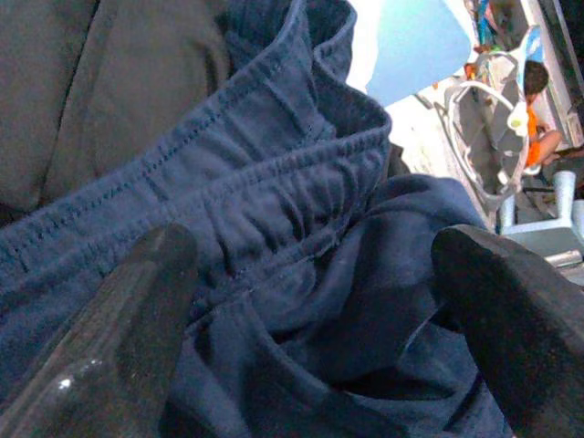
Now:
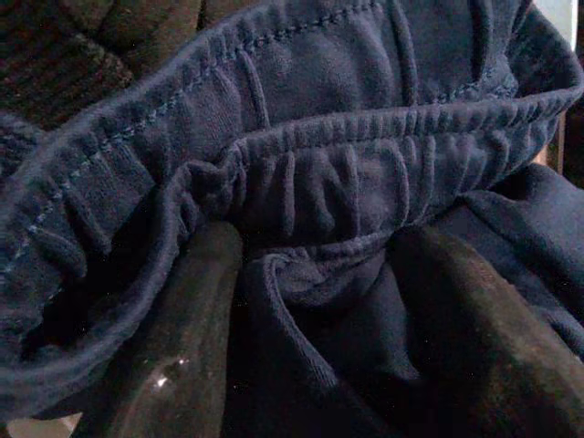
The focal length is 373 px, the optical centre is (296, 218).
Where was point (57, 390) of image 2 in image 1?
on the gripper
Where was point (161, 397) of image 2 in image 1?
on the gripper
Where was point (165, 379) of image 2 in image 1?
on the gripper
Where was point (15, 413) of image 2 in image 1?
on the gripper
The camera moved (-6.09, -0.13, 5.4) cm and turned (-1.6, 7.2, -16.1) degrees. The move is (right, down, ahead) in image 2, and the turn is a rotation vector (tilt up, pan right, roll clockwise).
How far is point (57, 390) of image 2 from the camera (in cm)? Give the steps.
In image 1: it moves with the camera, so can't triangulate
Depth ≈ 6.4 cm
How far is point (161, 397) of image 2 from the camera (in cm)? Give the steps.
In image 1: it moves with the camera, so can't triangulate
Depth ≈ 5.1 cm
